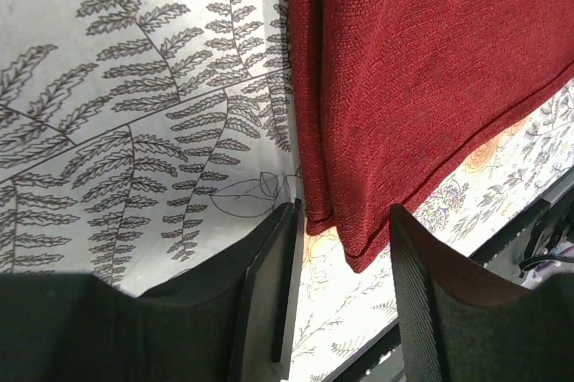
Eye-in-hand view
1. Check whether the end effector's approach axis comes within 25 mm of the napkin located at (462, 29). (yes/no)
No.
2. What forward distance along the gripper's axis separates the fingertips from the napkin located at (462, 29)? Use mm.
67 mm.
